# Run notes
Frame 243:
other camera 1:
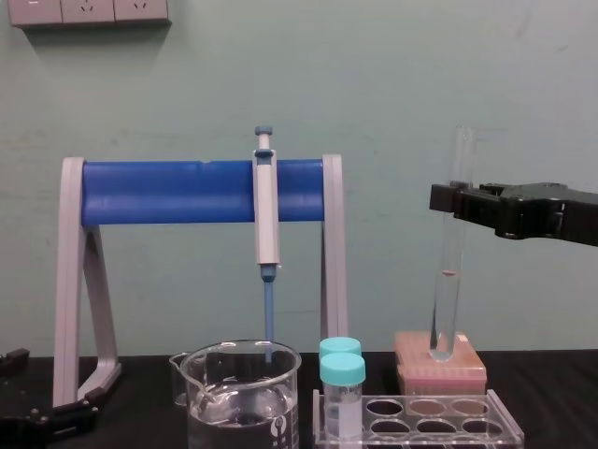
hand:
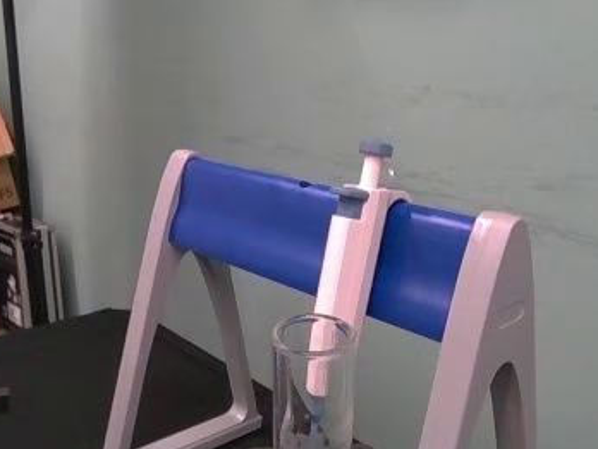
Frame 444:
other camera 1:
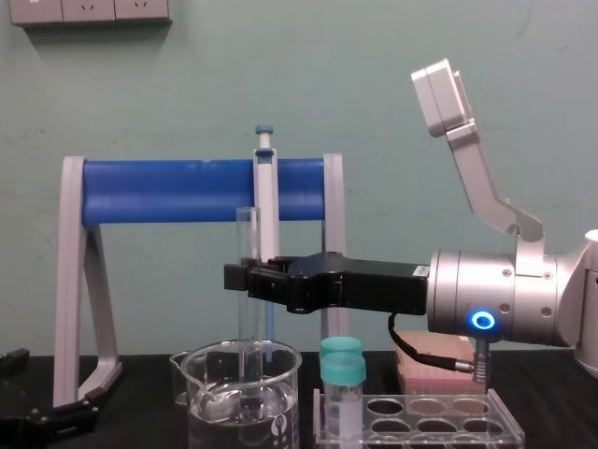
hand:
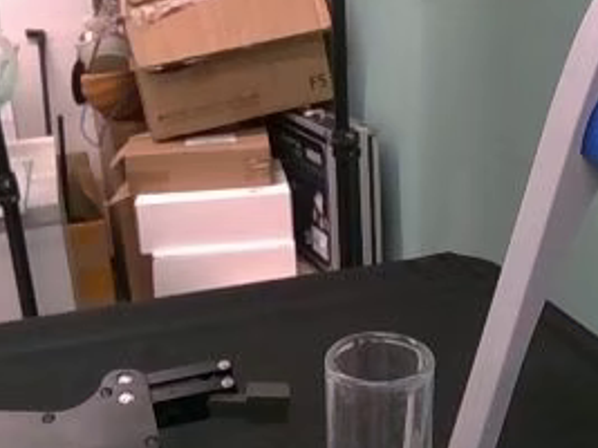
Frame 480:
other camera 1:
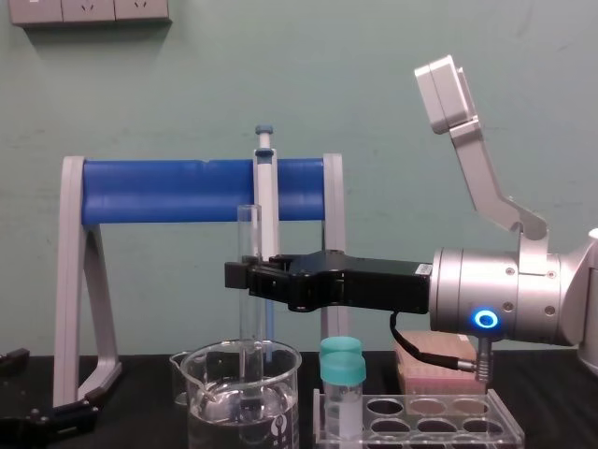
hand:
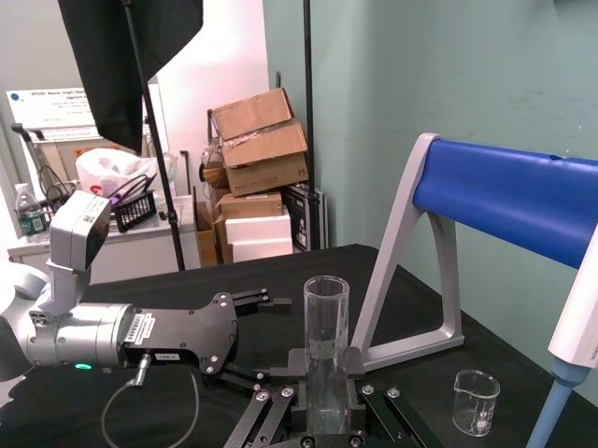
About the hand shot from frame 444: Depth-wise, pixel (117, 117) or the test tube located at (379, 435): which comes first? Closer: the test tube located at (379, 435)
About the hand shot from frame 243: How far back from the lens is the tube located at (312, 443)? Estimated at 14.7 centimeters.
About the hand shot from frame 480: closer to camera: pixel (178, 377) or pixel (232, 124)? Pixel (178, 377) is in front.
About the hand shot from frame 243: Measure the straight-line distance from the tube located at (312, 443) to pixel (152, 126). Straight line: 125.5 centimeters.
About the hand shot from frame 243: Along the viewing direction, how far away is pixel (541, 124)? Maybe 73.9 centimeters.
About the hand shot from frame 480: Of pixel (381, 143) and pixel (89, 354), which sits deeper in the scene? That's pixel (381, 143).
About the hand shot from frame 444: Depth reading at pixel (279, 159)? It's roughly 188.3 centimeters from the lens.
